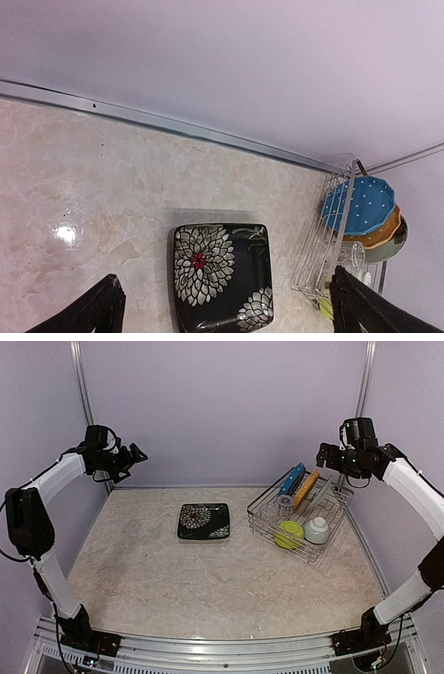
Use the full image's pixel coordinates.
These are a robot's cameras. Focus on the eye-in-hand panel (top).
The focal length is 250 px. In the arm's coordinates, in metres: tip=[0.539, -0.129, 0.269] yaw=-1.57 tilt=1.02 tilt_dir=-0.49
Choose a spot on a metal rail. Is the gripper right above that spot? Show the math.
Metal rail: at (174, 126)
Going straight down, the gripper lands at: (107, 266)
Error right in the image ≈ 0.091 m
Error up in the image ≈ 0.242 m
Image right, in the arm's axes = (cos(yaw), sin(yaw)) = (cos(-1.57), sin(-1.57)) = (0.001, -1.000)
Image up, in the arm's axes = (-sin(yaw), cos(yaw)) = (1.000, 0.001)
Move = error right * image right + error up * image up = 0.091 * (0.001, -1.000) + 0.242 * (1.000, 0.001) = (0.242, -0.091) m
Target = tip + move = (0.539, -0.129) + (0.242, -0.091) = (0.781, -0.220) m
Length of the move = sqrt(0.242^2 + (-0.091)^2) = 0.259 m
Lined up (within 0.02 m)? 0.259 >= 0.02, so no
